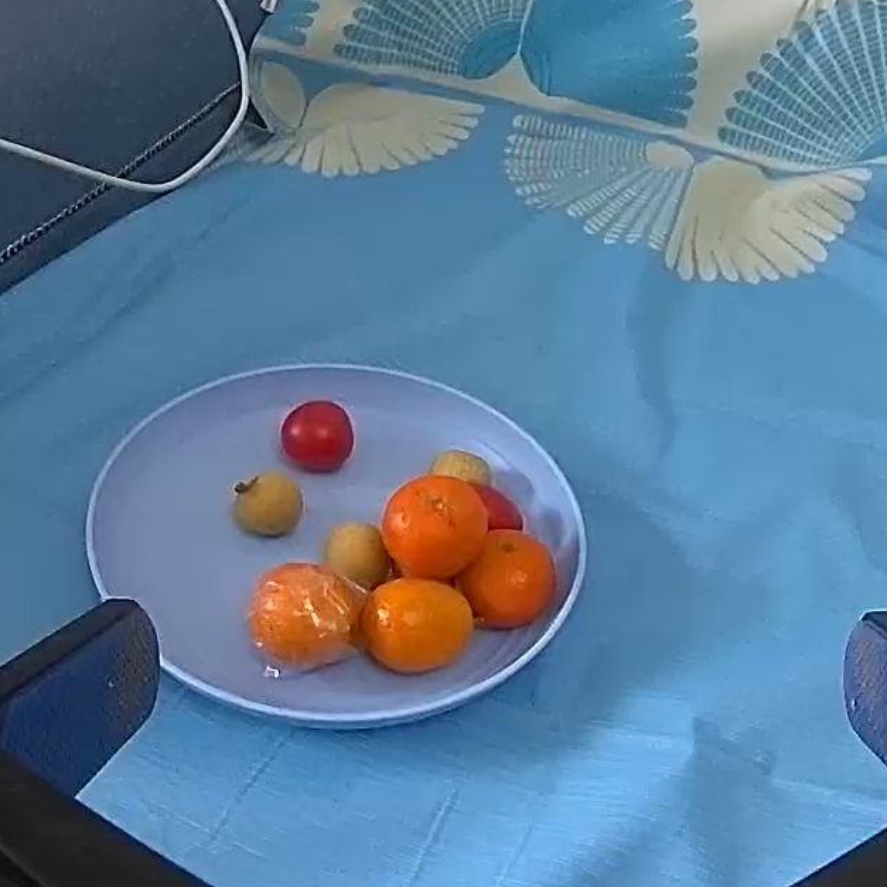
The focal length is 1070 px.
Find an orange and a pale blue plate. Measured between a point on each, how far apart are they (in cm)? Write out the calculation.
Orange: at (415, 620), depth ≈ 36.5 cm
Pale blue plate: at (171, 551), depth ≈ 40.3 cm
Difference in the image plane ≈ 10.2 cm
Depth difference = 40.3 - 36.5 = 3.8 cm
Straight-line distance = √(difference in the image plane² + depth difference²) = √(10.2² + 3.8²) = 10.9 cm
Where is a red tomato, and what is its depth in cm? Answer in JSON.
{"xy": [313, 435], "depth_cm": 44.9}
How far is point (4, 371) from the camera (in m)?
0.489
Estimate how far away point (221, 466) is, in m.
0.444
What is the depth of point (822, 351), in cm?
57.1
